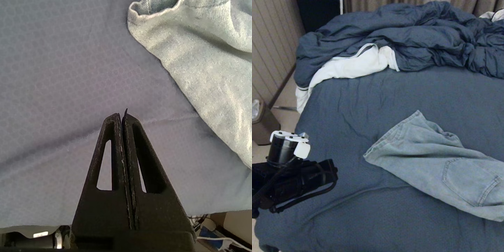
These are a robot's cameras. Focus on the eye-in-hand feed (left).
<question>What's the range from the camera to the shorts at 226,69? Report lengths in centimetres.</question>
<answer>~33.6 centimetres.</answer>
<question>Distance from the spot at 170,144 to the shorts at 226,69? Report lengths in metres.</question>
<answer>~0.130 metres.</answer>
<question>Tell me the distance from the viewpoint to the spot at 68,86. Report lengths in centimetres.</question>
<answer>~23.4 centimetres.</answer>
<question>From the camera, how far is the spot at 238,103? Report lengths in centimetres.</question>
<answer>~35.3 centimetres.</answer>
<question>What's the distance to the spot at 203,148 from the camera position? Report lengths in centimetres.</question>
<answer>~39.6 centimetres.</answer>
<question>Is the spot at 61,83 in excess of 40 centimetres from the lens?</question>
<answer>No.</answer>
